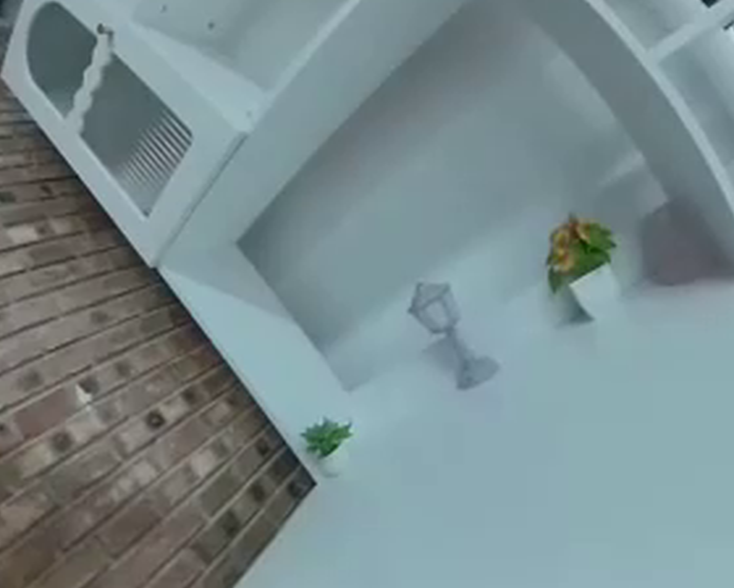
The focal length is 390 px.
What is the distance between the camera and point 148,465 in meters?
0.543

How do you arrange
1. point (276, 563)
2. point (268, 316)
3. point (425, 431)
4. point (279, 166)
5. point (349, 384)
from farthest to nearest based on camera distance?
point (349, 384), point (268, 316), point (279, 166), point (425, 431), point (276, 563)

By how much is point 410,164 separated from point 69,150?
25.75 inches

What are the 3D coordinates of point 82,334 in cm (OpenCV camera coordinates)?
(-50.1, 4.6, 59.3)

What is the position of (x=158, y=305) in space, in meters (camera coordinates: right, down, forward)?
(-0.437, 0.007, 0.780)

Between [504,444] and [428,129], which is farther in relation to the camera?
[428,129]

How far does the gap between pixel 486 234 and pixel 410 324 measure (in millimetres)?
227

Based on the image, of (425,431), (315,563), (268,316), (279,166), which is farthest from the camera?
(268,316)

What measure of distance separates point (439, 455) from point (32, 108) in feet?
3.327

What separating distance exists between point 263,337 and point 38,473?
0.482 m

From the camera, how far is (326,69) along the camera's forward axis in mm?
565

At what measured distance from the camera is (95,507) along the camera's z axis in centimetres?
42.9

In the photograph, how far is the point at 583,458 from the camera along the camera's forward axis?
34.3cm

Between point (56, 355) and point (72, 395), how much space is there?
8.0 centimetres

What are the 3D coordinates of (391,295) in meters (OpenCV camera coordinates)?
(0.051, 0.002, 0.858)

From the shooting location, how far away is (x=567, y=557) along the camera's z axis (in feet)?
0.781

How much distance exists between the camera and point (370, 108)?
0.794 m

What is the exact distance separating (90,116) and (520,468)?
85.9cm

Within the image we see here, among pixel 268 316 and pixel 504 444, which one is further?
pixel 268 316

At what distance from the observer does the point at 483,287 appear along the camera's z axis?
0.803 m

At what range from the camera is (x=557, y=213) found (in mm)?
746

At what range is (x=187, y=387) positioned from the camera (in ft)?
2.330
